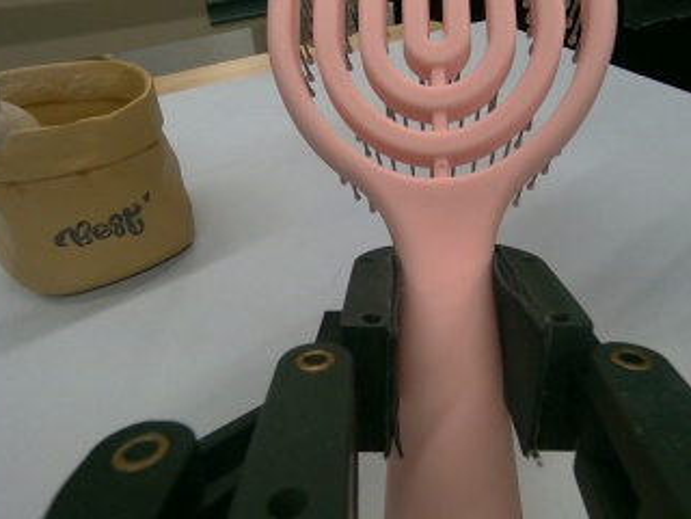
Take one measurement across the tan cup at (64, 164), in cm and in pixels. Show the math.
True size ~ 9.9 cm
Edge pixels: (33, 67), (102, 283)
Size in the image = sqrt((102 - 33)**2 + (283 - 67)**2) = 227 px
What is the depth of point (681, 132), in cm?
33.8
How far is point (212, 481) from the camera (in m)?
0.064
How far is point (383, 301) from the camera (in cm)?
7.7
